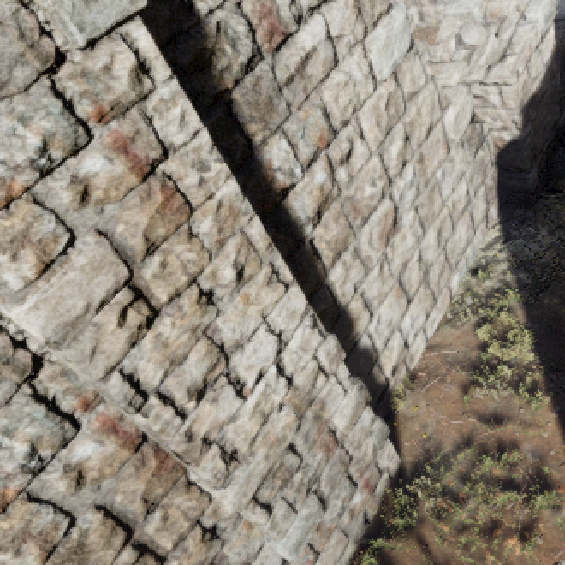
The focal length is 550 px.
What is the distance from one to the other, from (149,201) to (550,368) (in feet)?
15.2

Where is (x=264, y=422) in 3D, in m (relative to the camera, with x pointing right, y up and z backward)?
(-0.12, -0.91, -3.94)

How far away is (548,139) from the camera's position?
692 cm

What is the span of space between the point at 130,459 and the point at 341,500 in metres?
2.12

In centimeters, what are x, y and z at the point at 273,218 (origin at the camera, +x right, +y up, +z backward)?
(-7, 50, -404)

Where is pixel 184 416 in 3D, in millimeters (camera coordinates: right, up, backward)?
(-564, -743, -3360)

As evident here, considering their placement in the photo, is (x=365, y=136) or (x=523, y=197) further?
(x=523, y=197)

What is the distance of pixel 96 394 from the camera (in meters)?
3.36

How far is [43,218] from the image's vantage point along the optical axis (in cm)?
239

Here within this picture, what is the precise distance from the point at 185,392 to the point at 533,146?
17.9ft

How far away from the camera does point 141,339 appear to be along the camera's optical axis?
117 inches

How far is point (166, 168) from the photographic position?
2.77 meters

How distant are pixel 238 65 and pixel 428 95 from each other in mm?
2568

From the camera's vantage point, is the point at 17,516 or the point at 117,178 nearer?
the point at 117,178

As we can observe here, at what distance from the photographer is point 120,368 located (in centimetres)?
293

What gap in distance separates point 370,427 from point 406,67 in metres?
3.28

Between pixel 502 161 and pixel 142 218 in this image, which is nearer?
pixel 142 218

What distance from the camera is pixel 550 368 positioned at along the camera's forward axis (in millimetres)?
5668

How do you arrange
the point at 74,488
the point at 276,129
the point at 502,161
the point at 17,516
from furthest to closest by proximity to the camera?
the point at 502,161, the point at 276,129, the point at 74,488, the point at 17,516

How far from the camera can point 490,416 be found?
5670 millimetres

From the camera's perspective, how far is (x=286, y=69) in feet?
12.2

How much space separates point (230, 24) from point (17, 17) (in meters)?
1.52

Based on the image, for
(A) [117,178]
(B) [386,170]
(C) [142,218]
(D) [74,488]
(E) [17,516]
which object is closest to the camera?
(A) [117,178]
